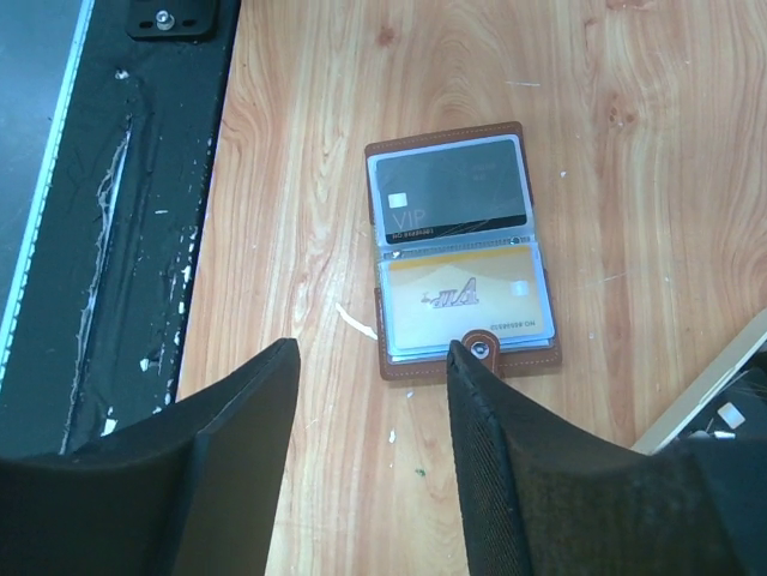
In reach or out of reach: with a 100 mm straight-line reach from the fingertips, is the dark grey plastic card at (448, 180) within reach?

no

To back the gripper away from the gold-yellow plastic card at (464, 294) along the image's horizontal axis, should it move left or right?

left

Relative to the photo, should the dark grey plastic card at (448, 180) be pushed down or up so it arrives at the gold-yellow plastic card at (464, 294)?

down

Does a forward translation of 200 mm carry the gripper's fingertips past the point level with the gold-yellow plastic card at (464, 294)?

yes

